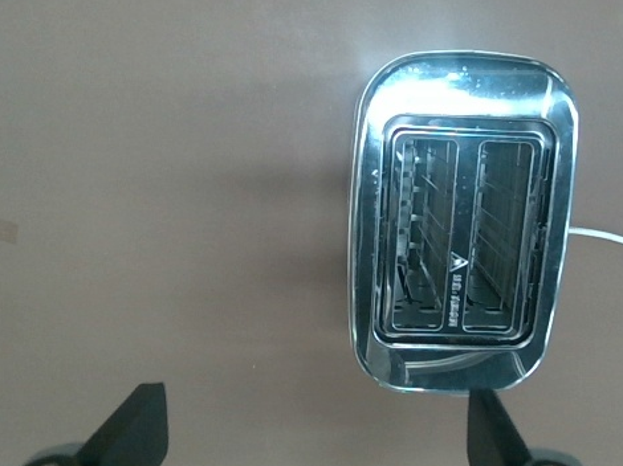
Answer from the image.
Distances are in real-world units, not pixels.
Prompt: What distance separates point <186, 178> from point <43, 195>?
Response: 15.1 cm

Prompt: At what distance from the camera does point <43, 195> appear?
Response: 55.5 cm

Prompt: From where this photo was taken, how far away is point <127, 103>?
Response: 52.6 cm

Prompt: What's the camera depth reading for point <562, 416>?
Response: 58.6 cm

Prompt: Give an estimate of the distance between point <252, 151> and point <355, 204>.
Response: 20.6 cm

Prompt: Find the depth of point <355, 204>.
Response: 35.7 cm

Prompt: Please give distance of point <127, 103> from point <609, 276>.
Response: 54.2 cm

